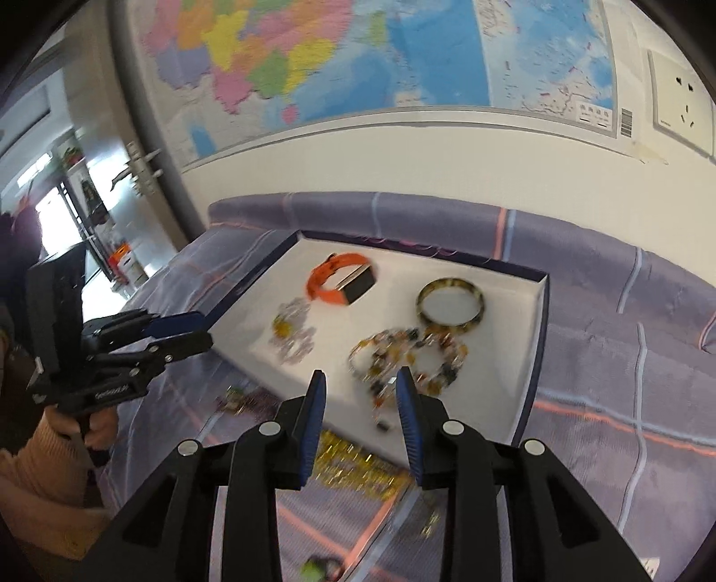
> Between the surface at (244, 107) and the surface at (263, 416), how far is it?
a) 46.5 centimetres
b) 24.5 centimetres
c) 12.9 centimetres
a)
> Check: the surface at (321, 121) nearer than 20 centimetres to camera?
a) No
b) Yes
a)
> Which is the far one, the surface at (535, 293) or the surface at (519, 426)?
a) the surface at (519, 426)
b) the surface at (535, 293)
b)
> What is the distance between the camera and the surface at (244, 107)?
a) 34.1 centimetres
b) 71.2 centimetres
a)
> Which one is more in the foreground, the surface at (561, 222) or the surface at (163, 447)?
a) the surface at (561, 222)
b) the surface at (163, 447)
b)
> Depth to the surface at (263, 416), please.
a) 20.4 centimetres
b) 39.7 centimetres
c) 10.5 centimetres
a)
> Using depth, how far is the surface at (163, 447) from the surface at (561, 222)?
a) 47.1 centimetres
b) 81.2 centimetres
a)
